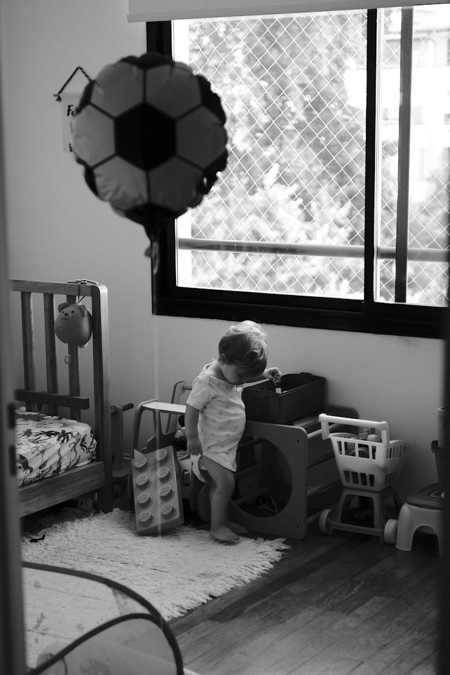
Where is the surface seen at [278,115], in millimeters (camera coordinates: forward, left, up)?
(3977, -203, 834)

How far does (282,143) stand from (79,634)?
2434 mm

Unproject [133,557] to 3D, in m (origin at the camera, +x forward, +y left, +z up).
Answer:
(3.39, 0.30, -0.72)

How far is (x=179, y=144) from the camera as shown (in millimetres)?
1453

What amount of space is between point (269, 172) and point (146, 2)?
80cm

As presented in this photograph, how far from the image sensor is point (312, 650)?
106 inches

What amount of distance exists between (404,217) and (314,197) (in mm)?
386

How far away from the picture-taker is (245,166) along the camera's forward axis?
410cm

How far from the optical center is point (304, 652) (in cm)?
268

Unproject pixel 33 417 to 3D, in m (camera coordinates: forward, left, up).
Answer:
(3.91, 0.72, -0.30)

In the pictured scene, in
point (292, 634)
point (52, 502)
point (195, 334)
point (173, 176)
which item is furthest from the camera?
point (195, 334)

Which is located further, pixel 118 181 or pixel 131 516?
pixel 131 516

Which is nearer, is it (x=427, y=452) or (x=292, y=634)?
(x=292, y=634)

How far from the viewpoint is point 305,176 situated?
13.0 ft

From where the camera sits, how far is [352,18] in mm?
3767

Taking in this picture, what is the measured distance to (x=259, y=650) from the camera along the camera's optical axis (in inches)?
106

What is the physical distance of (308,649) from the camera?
8.89 ft

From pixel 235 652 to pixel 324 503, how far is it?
1.24m

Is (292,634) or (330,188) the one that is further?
(330,188)

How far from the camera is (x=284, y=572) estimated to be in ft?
10.8

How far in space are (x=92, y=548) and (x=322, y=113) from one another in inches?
69.9

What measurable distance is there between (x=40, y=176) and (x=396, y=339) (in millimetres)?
1775

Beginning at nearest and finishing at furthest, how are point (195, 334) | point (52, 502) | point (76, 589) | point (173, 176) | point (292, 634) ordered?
point (173, 176)
point (76, 589)
point (292, 634)
point (52, 502)
point (195, 334)
